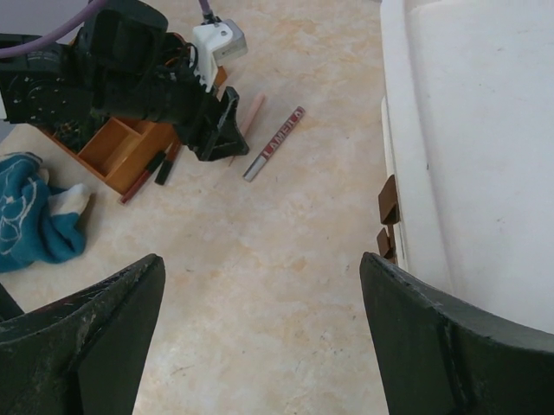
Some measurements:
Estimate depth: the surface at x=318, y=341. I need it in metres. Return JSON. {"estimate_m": 0.411}
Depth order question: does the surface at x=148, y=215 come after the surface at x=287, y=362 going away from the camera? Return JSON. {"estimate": true}
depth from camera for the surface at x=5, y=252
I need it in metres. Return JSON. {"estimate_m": 0.565}
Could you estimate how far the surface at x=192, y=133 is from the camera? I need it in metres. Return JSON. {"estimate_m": 0.461}
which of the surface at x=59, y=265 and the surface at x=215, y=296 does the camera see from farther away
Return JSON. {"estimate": "surface at x=59, y=265"}
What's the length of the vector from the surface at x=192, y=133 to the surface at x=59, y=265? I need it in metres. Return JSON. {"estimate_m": 0.308}
